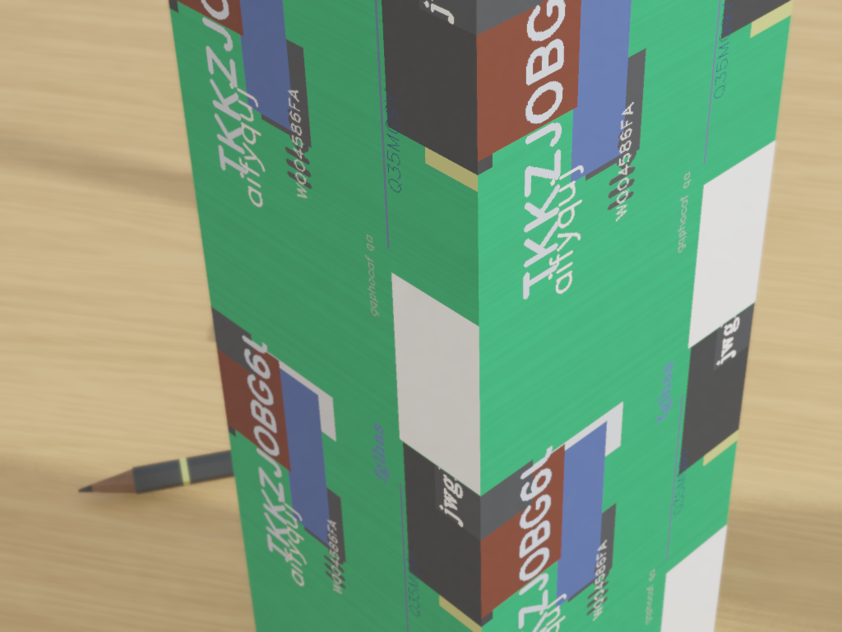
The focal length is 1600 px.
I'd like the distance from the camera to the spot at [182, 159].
58.3 cm
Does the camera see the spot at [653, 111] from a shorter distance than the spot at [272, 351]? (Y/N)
Y
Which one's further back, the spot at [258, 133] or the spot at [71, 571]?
the spot at [71, 571]
